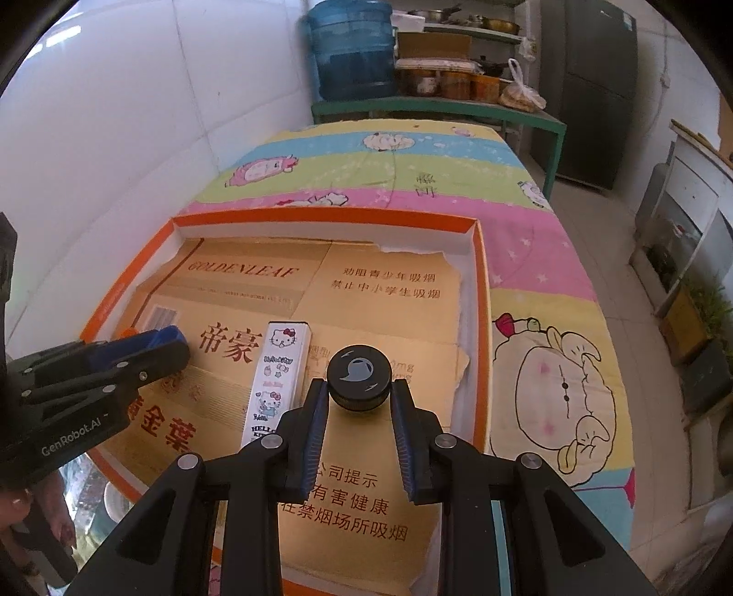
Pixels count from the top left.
Taking depth into account, the surface at (274, 134) and the surface at (583, 451) are seventy-six centimetres apart.
The surface at (433, 386) is at a depth of fourteen centimetres.
In the comparison between the surface at (274, 134) and the surface at (147, 246), the closer to the camera is the surface at (147, 246).
Between the surface at (515, 473) and the surface at (531, 339), the lens is nearest to the surface at (515, 473).
